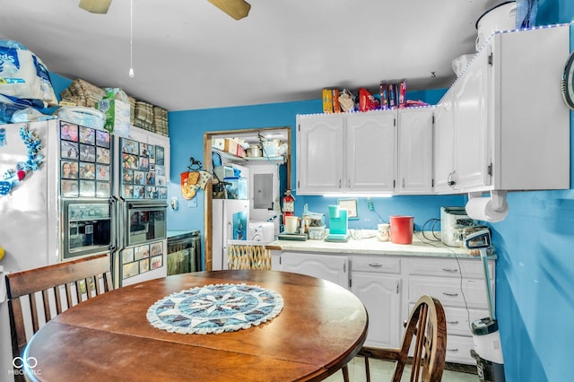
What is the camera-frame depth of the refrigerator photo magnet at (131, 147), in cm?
252.1
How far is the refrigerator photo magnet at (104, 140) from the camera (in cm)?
228.3
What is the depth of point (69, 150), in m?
2.02
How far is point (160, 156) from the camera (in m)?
2.91
